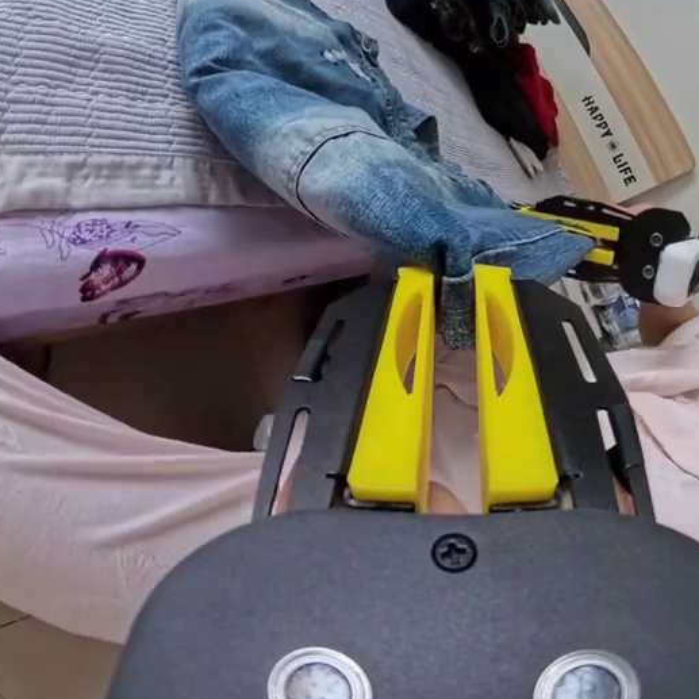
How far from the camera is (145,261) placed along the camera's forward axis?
27.3 cm

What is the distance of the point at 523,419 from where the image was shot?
2.86 inches

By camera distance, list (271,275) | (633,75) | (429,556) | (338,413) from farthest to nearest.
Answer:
1. (633,75)
2. (271,275)
3. (338,413)
4. (429,556)

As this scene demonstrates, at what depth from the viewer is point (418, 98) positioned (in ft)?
2.039

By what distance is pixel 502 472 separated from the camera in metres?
0.067

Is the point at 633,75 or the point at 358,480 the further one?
the point at 633,75

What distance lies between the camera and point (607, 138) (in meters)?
0.941

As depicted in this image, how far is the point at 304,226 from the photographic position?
387 mm

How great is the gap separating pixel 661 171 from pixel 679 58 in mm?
449

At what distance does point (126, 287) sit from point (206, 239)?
7.7 centimetres

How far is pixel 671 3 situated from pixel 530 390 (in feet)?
5.483

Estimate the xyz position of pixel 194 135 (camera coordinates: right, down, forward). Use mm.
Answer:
(-152, -177, 303)

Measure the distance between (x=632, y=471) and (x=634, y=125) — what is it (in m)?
1.425

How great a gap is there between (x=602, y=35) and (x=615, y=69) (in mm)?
151

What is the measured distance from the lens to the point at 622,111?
0.880 metres

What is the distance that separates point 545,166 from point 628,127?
1.133 ft

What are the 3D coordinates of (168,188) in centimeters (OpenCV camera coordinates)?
(-15.5, -11.8, 28.4)

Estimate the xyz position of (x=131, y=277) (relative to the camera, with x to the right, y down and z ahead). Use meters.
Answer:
(-0.167, -0.044, 0.272)

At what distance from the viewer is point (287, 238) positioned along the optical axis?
374 mm

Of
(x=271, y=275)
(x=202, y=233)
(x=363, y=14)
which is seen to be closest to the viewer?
(x=202, y=233)

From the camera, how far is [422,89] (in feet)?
2.136

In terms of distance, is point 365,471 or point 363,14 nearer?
point 365,471

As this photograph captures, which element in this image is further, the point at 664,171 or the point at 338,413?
the point at 664,171
